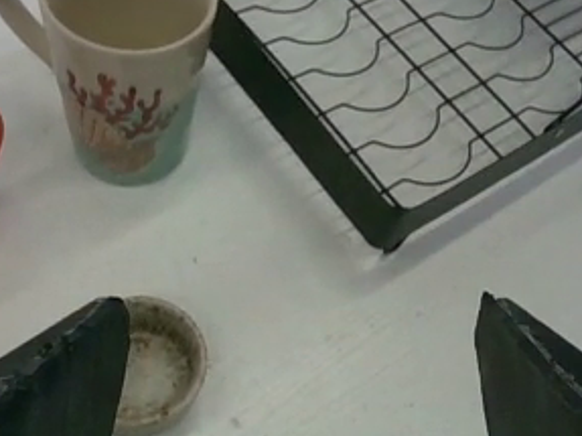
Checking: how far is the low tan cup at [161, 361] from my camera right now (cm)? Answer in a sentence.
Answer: Relative to the camera, the low tan cup at [161, 361] sits at a depth of 45.6 centimetres.
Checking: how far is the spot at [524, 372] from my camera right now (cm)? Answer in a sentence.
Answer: Relative to the camera, the spot at [524, 372] sits at a depth of 11.5 centimetres.
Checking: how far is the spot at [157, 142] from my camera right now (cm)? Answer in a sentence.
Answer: Relative to the camera, the spot at [157, 142] sits at a depth of 48.3 centimetres.
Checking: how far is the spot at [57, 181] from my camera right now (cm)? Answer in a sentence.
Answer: Relative to the camera, the spot at [57, 181] sits at a depth of 51.4 centimetres.
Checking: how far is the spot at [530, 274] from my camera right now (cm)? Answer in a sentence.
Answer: Relative to the camera, the spot at [530, 274] sits at a depth of 53.1 centimetres.
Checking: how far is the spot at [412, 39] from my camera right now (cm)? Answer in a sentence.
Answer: Relative to the camera, the spot at [412, 39] sits at a depth of 60.0 centimetres.
